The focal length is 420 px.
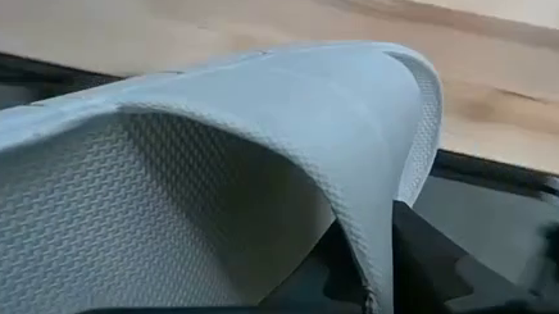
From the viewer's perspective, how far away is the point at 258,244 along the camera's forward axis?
0.146m

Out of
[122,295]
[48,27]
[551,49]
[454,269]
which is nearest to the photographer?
[454,269]

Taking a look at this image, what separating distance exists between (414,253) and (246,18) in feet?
0.852

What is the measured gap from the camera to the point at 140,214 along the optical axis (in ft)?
0.395

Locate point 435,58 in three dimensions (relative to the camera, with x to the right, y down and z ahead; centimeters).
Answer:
(10.6, -6.7, 27.0)

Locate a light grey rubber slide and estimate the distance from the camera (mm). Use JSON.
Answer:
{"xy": [178, 212], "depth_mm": 127}

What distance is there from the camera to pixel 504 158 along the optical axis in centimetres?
27.7

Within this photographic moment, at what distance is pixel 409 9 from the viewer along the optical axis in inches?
10.46

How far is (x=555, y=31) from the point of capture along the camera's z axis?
0.242 m

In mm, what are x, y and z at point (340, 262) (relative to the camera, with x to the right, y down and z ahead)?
(11, 18, 71)

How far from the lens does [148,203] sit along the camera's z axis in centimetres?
12.0

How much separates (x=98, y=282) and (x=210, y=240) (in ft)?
0.109

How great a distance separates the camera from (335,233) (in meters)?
0.085

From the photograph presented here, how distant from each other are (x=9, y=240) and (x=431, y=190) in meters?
0.263

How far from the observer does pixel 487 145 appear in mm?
278

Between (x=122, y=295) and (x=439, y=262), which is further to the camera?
(x=122, y=295)

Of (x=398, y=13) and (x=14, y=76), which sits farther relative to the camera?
(x=14, y=76)

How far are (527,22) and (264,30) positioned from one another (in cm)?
17.7
